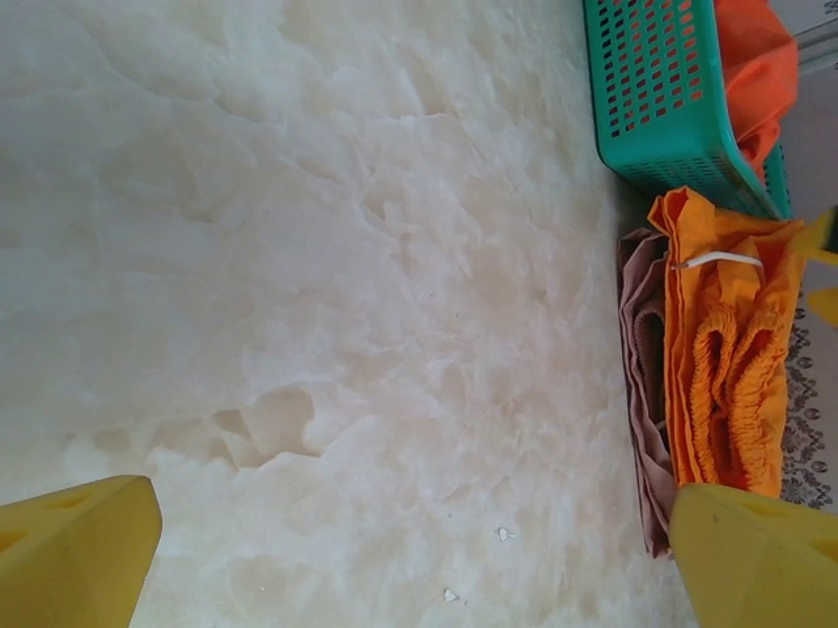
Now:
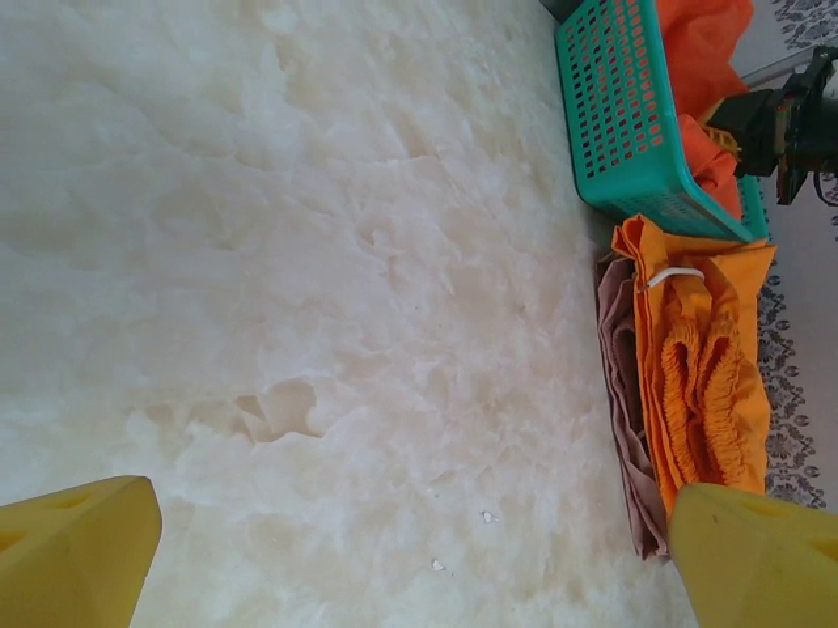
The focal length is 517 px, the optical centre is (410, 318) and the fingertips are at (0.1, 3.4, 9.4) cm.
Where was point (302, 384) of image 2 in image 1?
[297, 393]
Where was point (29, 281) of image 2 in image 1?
out of view
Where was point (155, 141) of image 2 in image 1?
[106, 73]
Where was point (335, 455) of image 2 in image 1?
[336, 477]
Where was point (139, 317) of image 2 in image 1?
[82, 311]
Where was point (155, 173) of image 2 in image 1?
[105, 116]
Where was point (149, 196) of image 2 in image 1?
[97, 148]
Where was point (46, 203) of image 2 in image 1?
out of view
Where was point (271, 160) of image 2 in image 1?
[261, 107]
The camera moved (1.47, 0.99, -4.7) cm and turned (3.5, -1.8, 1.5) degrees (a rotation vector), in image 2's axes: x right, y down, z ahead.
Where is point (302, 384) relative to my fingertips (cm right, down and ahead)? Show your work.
Match in image 1: (297, 393)
Lens distortion: small
Corrected for the turn = (297, 393) rotated by (-3.5, 1.8, -1.5) degrees = (315, 428)
Disparity in y = 428 - 384 = 44 px
Pixels from centre = 428 - 318 = 110 px
Depth = (focal length · move down - pixels from centre · move ahead) / disparity = (517 · 0.99 - 110 · (-4.7)) / 44 = (511.83 - (-517)) / 44 = 1028.83 / 44 = 23.4 cm
Right of the camera = (x - centre x) · depth / focal length = (302 - 410) · 23.4 / 517 = -4.9 cm
Down from the camera = (y - centre y) · depth / focal length = (384 - 318) · 23.4 / 517 = 3.0 cm
From the fingertips = (right, down, depth) - fingertips = (-4.9, 3.0, 23.4) - (0.1, 3.4, 9.4) = (-5.0, -0.4, 14.0) cm
Is that point where the fingertips would close? no
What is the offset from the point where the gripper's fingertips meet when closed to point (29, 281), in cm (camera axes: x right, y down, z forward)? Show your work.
Match in image 1: out of view, so can't triangulate
Depth ≈ 17.0 cm
Right of the camera ≈ -12.7 cm
Down from the camera ≈ -1.2 cm
From the fingertips = (right, down, depth) - fingertips = (-12.7, -1.2, 17.0) - (0.1, 3.4, 9.4) = (-12.8, -4.6, 7.6) cm
Is that point where the fingertips would close? no
